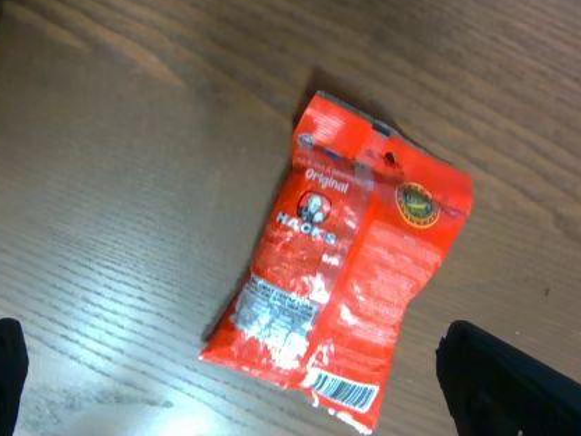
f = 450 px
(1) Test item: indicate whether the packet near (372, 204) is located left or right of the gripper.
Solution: right
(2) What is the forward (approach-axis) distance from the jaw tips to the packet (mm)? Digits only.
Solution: 144
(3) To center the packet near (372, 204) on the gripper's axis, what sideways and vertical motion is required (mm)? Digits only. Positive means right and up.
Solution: 78, -44
